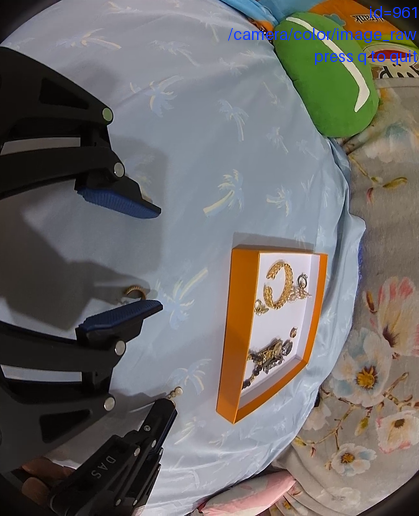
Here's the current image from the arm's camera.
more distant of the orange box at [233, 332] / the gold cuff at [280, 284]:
gold cuff
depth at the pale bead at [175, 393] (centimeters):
15.3
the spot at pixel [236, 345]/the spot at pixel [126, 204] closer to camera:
spot at pixel [126, 204]
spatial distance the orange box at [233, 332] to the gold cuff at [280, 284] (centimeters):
10.5
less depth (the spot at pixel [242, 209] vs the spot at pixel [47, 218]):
spot at pixel [47, 218]
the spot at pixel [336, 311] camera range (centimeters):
34.8
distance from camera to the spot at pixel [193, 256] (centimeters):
15.4
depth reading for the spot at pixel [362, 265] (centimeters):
38.1
